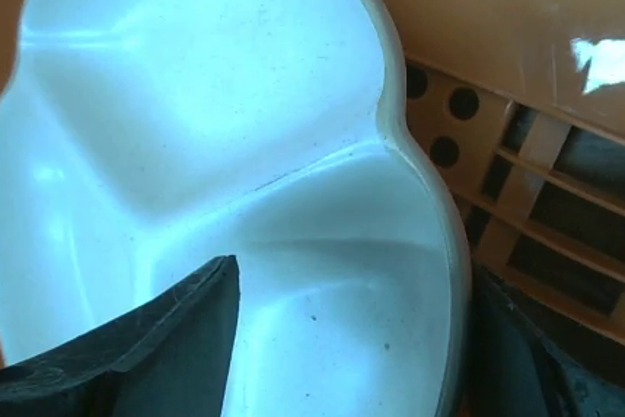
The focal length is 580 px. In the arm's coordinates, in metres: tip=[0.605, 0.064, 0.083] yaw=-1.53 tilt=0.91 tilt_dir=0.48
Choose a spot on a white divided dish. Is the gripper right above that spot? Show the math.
White divided dish: pixel (201, 102)
Where the gripper would land: (342, 267)
Gap right in the image ≈ -0.048 m
Gap up in the image ≈ 0.045 m
Image right, in the arm's axes = (cos(yaw), sin(yaw)) = (cos(-1.53), sin(-1.53)) = (0.041, -0.999)
Image up, in the arm's axes = (-sin(yaw), cos(yaw)) = (0.999, 0.041)
Move = gap right × image right + gap up × image up = -0.048 × (0.041, -0.999) + 0.045 × (0.999, 0.041) = (0.043, 0.050) m
New position = tip + move = (0.605, 0.064) + (0.043, 0.050) = (0.648, 0.114) m
Length of the move = √(0.043² + 0.050²) = 0.066 m
Lined up (within 0.02 m)? 0.066 ≥ 0.02, so no
